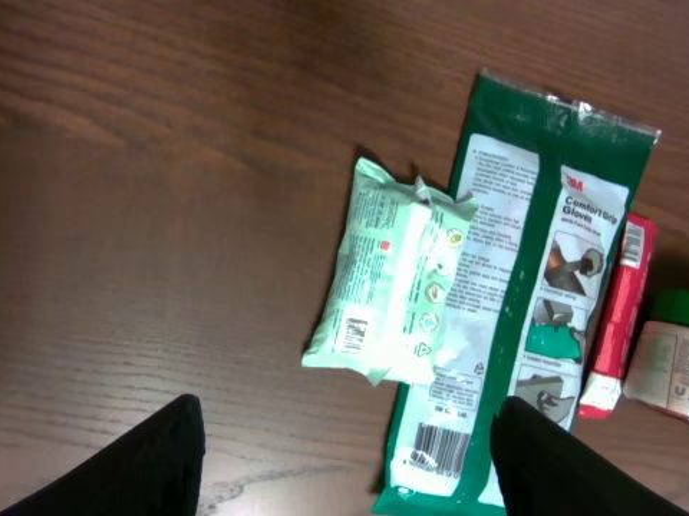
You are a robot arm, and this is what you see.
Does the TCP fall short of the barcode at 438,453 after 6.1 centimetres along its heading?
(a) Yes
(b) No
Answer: a
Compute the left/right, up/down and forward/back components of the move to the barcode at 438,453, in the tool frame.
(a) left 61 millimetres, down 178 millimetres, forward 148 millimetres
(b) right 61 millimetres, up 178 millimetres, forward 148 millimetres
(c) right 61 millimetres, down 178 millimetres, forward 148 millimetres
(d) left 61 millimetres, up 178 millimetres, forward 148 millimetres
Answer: c
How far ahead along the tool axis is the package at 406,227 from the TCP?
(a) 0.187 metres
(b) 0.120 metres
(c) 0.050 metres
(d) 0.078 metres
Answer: a
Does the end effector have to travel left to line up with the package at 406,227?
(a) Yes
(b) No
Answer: b
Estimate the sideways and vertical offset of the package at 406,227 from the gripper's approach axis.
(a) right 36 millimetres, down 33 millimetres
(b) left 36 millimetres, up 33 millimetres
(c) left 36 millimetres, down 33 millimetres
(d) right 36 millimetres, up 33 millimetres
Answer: a
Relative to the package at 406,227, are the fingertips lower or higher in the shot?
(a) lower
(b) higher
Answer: a
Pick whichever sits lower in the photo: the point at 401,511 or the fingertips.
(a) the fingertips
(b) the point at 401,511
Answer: b
